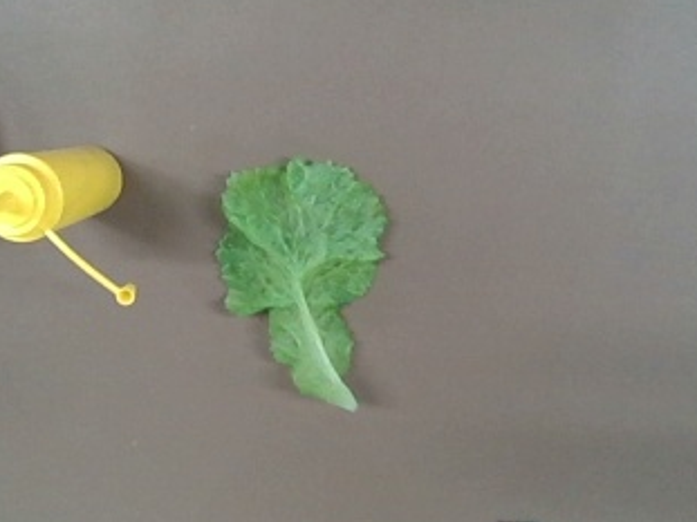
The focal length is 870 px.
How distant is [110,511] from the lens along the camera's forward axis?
642 millimetres

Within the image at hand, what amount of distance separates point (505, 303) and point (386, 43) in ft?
0.648

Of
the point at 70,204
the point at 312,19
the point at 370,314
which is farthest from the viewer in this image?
the point at 370,314

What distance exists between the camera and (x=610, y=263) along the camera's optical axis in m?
0.609

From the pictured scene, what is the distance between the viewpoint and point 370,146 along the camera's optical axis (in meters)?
0.593

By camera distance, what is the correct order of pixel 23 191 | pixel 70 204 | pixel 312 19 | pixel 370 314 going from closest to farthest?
pixel 23 191 < pixel 70 204 < pixel 312 19 < pixel 370 314

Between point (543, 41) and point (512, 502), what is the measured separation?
328mm

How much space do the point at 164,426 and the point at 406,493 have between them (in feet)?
0.600

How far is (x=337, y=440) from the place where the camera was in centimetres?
63.3

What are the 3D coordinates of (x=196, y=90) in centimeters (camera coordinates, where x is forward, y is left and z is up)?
(58.4, 10.4, 11.6)

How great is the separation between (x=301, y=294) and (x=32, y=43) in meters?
0.251

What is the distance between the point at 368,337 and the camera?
619mm

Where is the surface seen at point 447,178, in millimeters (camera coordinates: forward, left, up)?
(597, -67, 57)

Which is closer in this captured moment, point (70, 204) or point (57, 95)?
point (70, 204)

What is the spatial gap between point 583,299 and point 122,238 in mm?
326

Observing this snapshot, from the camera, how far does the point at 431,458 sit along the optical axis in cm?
63.6

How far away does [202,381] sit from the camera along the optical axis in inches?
24.57

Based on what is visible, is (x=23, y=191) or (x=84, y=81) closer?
(x=23, y=191)

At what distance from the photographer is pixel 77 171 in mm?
512

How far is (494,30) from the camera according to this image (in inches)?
22.77

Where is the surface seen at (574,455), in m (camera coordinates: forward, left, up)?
(0.636, -0.162, -0.139)

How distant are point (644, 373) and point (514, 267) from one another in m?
0.120
